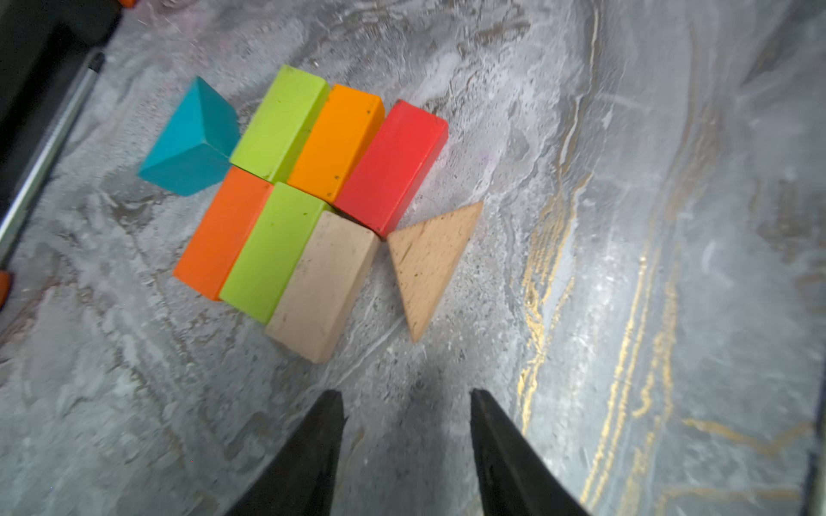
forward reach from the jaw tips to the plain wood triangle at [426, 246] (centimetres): 4.8
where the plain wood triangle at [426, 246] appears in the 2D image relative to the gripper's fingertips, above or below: above
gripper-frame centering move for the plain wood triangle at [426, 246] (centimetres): right by 0.8 / up by 3.1
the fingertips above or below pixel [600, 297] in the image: below
